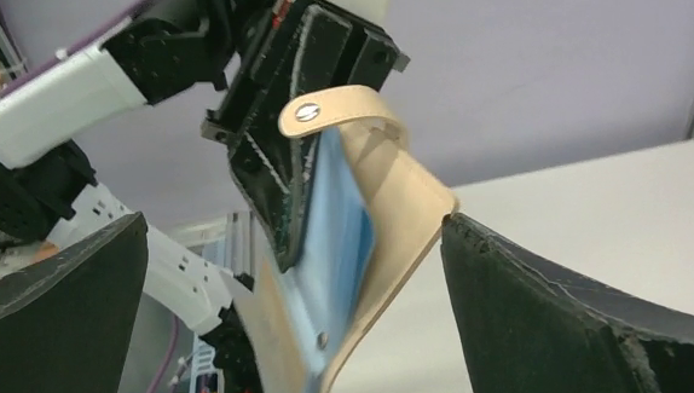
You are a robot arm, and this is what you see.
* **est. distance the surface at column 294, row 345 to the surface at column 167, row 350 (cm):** 56.2
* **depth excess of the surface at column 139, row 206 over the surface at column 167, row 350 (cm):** 16.6
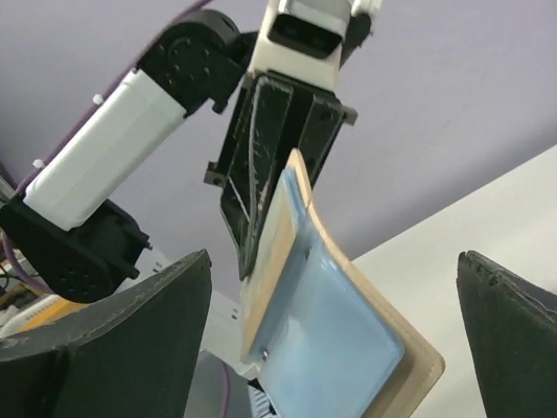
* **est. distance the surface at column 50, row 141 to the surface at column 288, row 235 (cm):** 62.8
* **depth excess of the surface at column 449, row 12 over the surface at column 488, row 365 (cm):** 62.8
